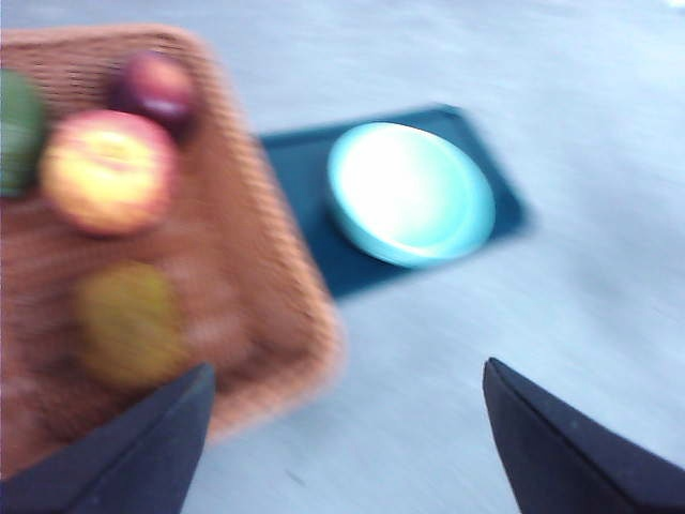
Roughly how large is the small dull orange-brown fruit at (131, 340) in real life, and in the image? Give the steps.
Actual size ≈ 6.9 cm
Opposite edges: (115, 264), (142, 387)
Size in the image = √((142 − 115)² + (387 − 264)²) = 126 px
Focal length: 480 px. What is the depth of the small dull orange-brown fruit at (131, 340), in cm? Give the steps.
Depth = focal length × actual size ÷ size in the image = 480 × 6.9 ÷ 126 = 26.3 cm
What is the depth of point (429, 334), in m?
0.38
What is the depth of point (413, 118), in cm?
49.1
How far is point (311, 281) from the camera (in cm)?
29.9
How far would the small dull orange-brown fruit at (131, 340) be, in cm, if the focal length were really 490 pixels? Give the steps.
Depth = focal length × actual size ÷ size in the image = 490 × 6.9 ÷ 126 = 26.8 cm
